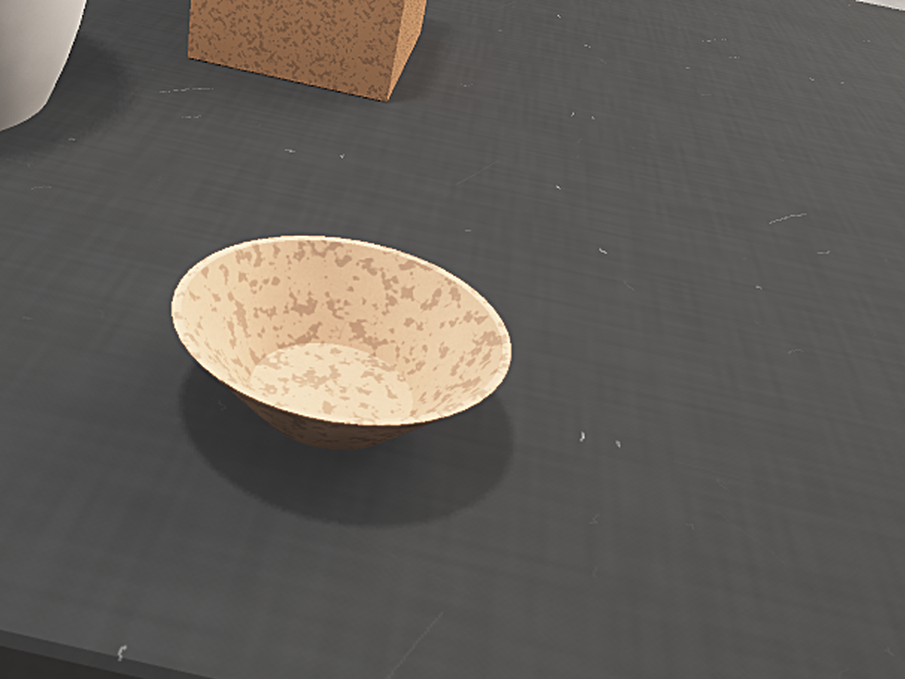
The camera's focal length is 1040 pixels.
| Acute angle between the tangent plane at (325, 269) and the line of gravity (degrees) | 41° |
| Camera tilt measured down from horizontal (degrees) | 32° |
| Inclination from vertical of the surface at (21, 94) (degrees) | 22° |
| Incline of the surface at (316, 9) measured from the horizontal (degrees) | 90° |
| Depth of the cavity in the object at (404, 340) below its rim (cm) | 2.1cm |
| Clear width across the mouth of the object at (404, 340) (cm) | 7.9cm |
